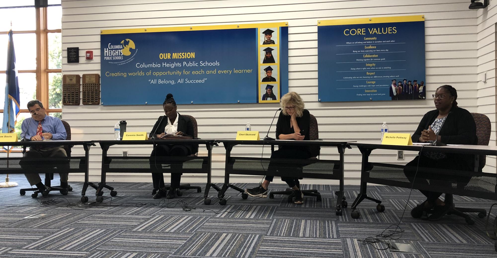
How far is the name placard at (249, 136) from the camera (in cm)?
323.0
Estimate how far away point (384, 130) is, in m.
3.508
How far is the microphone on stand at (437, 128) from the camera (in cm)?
239.5
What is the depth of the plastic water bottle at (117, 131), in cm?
383.6
